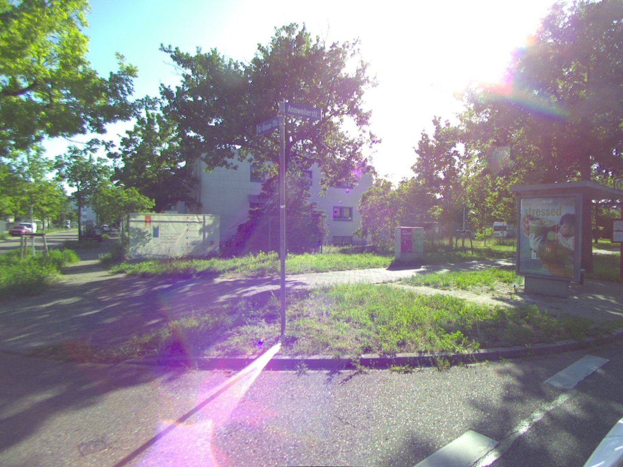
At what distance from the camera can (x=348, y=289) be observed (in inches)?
308

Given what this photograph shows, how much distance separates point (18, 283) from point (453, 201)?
25.7 metres

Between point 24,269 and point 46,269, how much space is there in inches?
38.8

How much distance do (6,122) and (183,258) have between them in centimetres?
628

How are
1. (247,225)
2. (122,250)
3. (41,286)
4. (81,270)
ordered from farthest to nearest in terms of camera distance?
(247,225), (122,250), (81,270), (41,286)

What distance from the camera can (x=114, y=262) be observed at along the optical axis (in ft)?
44.1

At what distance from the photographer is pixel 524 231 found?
29.7 ft

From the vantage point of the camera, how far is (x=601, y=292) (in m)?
9.02

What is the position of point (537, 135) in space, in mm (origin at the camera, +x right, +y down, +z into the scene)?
(6989, -2909, 11736)

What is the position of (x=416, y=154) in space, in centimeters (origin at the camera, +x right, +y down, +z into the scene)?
(833, -603, 3049)

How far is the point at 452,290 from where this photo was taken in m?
8.64

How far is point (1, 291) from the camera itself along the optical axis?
766 centimetres

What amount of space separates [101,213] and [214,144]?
4.64 m

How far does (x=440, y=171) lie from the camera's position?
29165 mm

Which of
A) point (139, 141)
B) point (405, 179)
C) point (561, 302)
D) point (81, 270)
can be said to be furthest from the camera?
point (139, 141)

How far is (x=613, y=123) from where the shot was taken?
39.8 ft

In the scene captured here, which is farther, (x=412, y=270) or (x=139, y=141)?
(x=139, y=141)

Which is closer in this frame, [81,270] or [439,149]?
[81,270]

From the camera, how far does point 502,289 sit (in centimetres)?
896

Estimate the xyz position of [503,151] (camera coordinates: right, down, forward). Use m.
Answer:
(7.88, -3.22, 15.62)

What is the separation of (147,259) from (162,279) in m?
4.40

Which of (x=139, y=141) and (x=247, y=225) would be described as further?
(x=139, y=141)

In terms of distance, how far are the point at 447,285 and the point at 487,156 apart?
8.31 m
